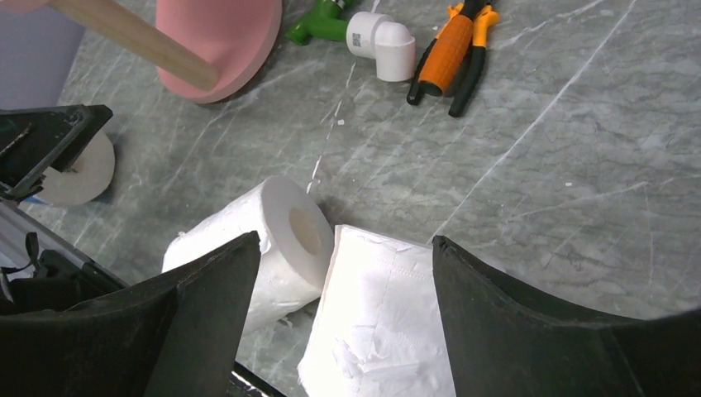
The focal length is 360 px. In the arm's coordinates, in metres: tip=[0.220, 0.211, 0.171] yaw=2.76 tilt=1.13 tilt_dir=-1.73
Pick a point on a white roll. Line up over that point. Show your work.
White roll: pixel (276, 210)
Spot straight below the gripper: (386, 249)
Offset right in the picture ≈ -0.094 m
Offset up in the picture ≈ 0.032 m
Picture right, in the arm's axes = (cos(yaw), sin(yaw)) = (cos(2.76), sin(2.76)) = (-0.928, 0.372)
Picture up, in the arm's axes = (-sin(yaw), cos(yaw)) = (-0.372, -0.928)
Move = offset right × picture right + offset up × picture up = -0.094 × (-0.928, 0.372) + 0.032 × (-0.372, -0.928) = (0.075, -0.065) m
New position = tip + move = (0.220, 0.211) + (0.075, -0.065) = (0.295, 0.146) m
Distance to move = √(0.075² + (-0.065)²) = 0.099 m
Lined up already (within 0.02 m)? 0.099 ≥ 0.02, so no
